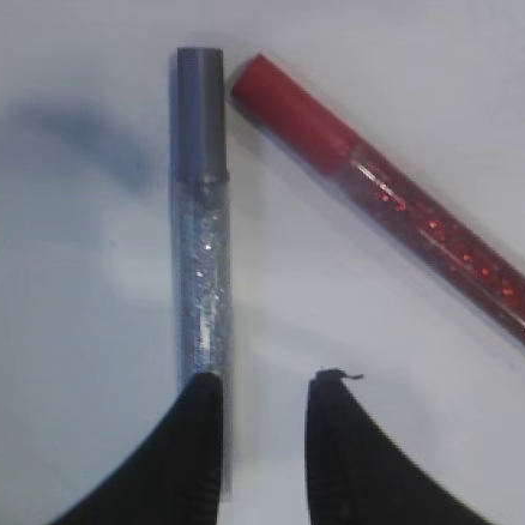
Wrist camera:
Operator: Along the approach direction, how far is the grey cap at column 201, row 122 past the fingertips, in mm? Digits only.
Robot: 50
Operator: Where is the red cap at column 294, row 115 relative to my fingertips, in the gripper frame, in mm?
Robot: right 8 / up 53 / forward 50
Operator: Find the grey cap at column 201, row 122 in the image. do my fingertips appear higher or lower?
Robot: Lower
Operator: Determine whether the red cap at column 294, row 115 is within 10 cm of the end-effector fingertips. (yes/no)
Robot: Yes
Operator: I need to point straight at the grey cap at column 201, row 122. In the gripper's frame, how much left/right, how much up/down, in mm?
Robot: left 16 / up 51
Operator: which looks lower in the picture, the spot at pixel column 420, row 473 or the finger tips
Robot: The spot at pixel column 420, row 473
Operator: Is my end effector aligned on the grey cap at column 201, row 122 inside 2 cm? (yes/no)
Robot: No
